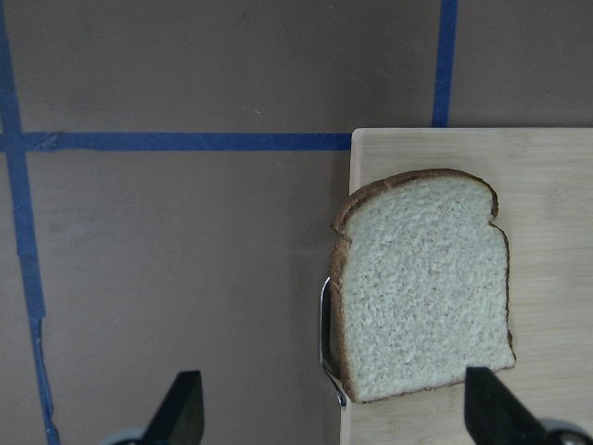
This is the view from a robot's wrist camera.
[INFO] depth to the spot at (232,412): 0.28 meters
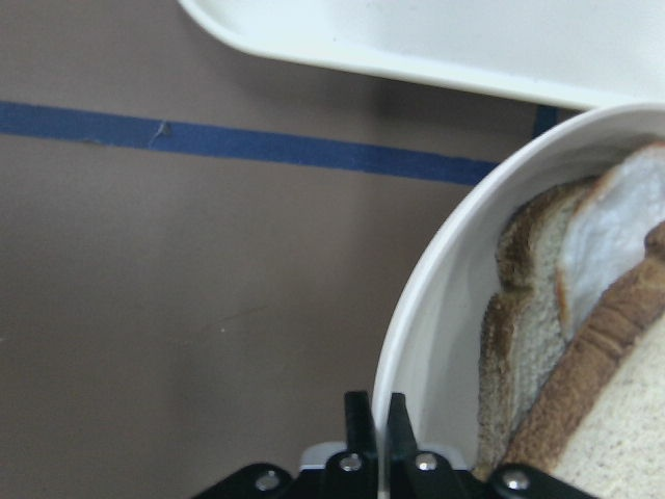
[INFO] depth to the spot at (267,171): 0.17 meters
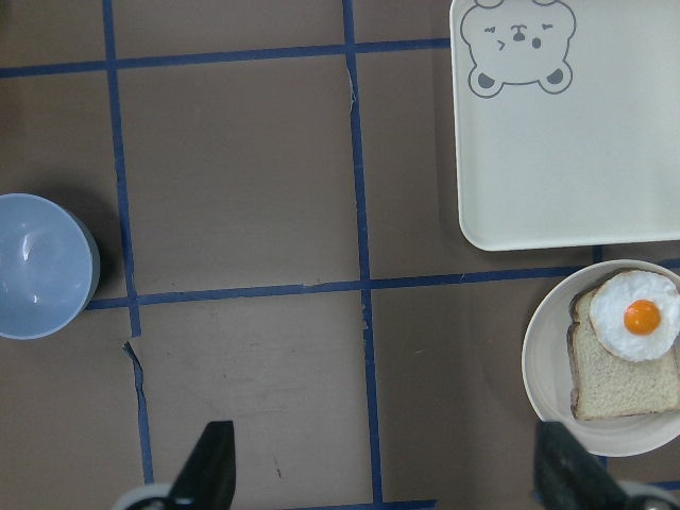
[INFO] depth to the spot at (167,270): 0.50 meters
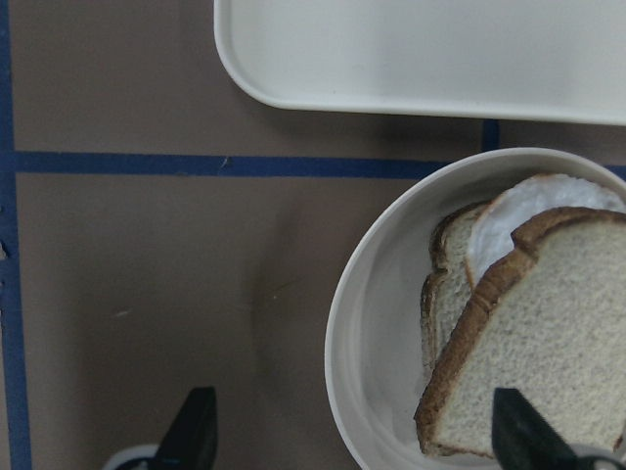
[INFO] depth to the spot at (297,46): 0.22 meters
